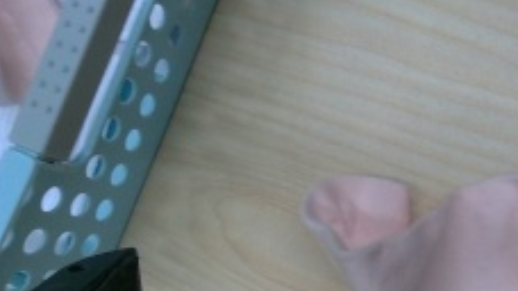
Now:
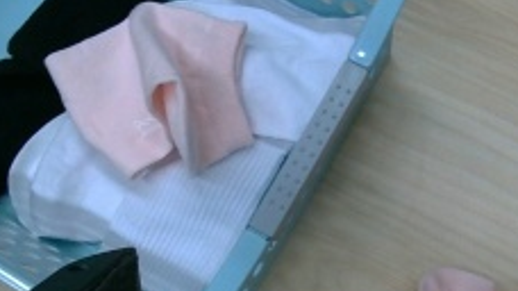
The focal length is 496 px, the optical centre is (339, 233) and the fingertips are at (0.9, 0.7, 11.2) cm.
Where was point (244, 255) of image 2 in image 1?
[9, 185]
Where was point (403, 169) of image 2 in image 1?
[282, 60]
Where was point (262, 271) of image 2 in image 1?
[100, 209]
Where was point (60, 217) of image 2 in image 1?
out of view
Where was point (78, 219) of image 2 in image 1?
out of view
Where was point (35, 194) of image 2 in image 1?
out of view
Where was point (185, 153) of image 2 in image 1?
out of view
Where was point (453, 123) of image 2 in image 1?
out of view
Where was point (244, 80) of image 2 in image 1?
out of view
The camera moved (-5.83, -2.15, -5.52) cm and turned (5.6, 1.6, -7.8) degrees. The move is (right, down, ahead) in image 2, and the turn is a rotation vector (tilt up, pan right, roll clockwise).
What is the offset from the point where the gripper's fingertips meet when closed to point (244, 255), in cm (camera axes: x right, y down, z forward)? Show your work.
Same point in image 1: (9, 185)
Lens distortion: small
Without the rotation = (9, 185) rotated by (-5.6, -1.6, 7.8) degrees = (-2, 187)
Parallax in x = -2 - 244 = -246 px
Pixels from centre = -2 - 339 = -341 px
Depth = (focal length * move right - pixels from centre * move ahead) / parallax = (496 * (-5.83) - (-341) * (-5.52)) / (-246) = (-2891.68 - 1882.32) / (-246) = -4774 / (-246) = 19.4 cm
Right of the camera = (x - centre x) * depth / focal length = (244 - 339) * 19.4 / 496 = -3.7 cm
Down from the camera = (y - centre y) * depth / focal length = (255 - 233) * 19.4 / 496 = 0.9 cm
From the fingertips = (right, down, depth) - fingertips = (-3.7, 0.9, 19.4) - (0.9, 0.7, 11.2) = (-4.6, 0.2, 8.2) cm
Between the fingers? no
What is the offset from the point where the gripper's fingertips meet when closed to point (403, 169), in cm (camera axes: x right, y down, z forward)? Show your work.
Same point in image 1: (282, 60)
Lens distortion: small
Without the rotation = (282, 60) rotated by (-5.6, -1.6, 7.8) degrees = (290, 105)
Parallax in x = 290 - 403 = -113 px
Pixels from centre = 290 - 339 = -49 px
Depth = (focal length * move right - pixels from centre * move ahead) / parallax = (496 * (-5.83) - (-49) * (-5.52)) / (-113) = (-2891.68 - 270.48) / (-113) = -3162.16 / (-113) = 28.0 cm
Right of the camera = (x - centre x) * depth / focal length = (403 - 339) * 28.0 / 496 = 3.6 cm
Down from the camera = (y - centre y) * depth / focal length = (169 - 233) * 28.0 / 496 = -3.6 cm
From the fingertips = (right, down, depth) - fingertips = (3.6, -3.6, 28.0) - (0.9, 0.7, 11.2) = (2.7, -4.3, 16.8) cm
Between the fingers? no
